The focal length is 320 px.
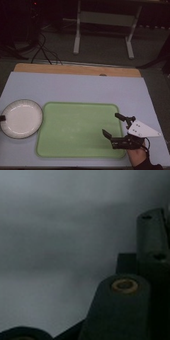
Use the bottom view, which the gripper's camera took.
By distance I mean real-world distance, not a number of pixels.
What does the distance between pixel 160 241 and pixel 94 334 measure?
0.037 metres

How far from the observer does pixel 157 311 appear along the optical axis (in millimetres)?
78

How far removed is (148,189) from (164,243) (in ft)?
0.196

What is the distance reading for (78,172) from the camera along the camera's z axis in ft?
0.409

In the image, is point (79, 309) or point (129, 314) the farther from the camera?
point (79, 309)

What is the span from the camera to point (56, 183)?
121 millimetres

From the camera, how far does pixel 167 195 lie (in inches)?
5.58

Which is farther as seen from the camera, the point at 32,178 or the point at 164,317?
the point at 32,178

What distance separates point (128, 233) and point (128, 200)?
14 millimetres

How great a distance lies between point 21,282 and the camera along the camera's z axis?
0.390 feet

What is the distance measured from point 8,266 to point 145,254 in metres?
0.056

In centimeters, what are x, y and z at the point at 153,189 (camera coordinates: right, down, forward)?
(3.1, -2.9, 13.8)

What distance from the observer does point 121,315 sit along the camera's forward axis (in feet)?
0.206

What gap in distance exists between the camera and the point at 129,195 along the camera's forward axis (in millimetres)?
133

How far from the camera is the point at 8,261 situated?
0.385 ft

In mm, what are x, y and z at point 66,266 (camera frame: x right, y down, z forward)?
(-6, 4, 124)

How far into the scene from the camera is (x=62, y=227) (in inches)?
4.82

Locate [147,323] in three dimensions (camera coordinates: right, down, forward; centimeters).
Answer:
(1.2, 1.3, 6.1)

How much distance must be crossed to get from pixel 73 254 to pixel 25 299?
0.077 feet

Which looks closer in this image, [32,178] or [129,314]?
[129,314]

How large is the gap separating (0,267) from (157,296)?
61 millimetres
